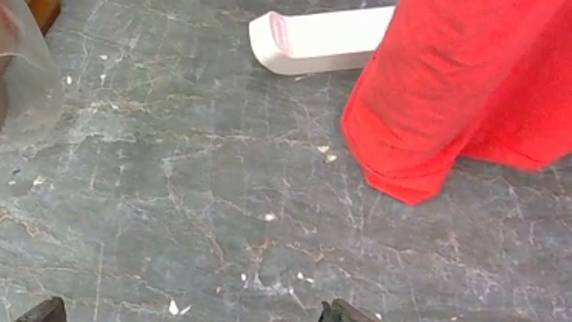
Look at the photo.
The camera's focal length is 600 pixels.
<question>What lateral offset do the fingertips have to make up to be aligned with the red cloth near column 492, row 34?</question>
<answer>Right: 10.2 cm</answer>
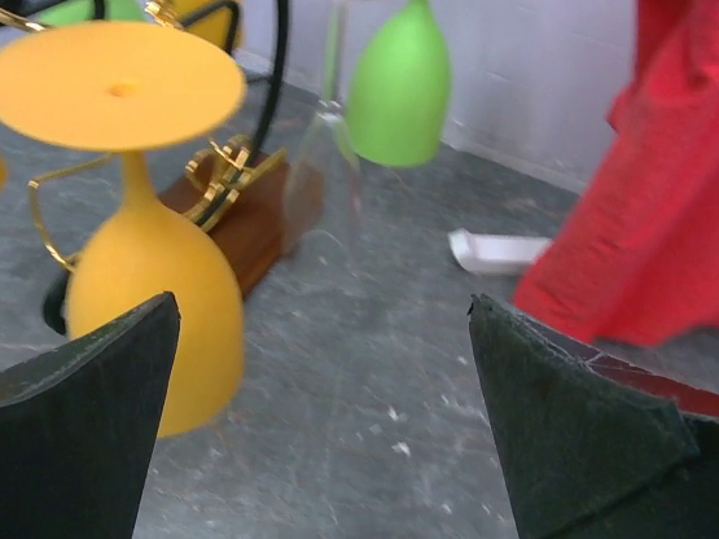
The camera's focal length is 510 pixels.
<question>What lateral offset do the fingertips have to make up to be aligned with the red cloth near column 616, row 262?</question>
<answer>Right: 18.3 cm</answer>
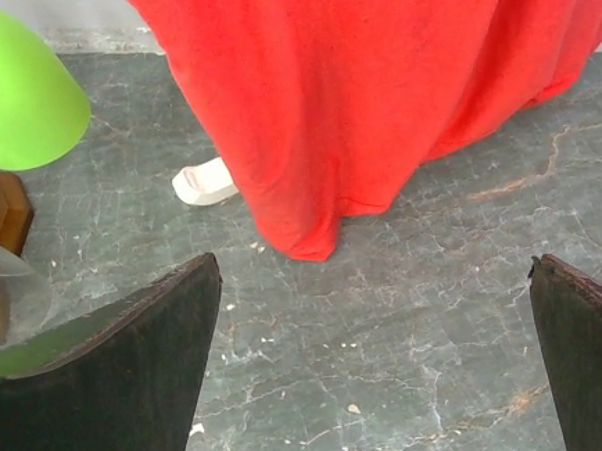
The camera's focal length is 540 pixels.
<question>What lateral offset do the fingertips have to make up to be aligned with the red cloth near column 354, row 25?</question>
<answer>Left: 1.1 cm</answer>
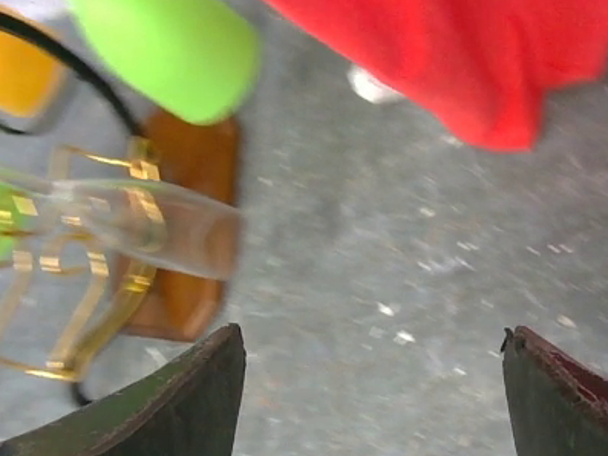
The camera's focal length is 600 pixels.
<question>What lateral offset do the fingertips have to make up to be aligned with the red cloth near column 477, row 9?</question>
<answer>Right: 5.0 cm</answer>
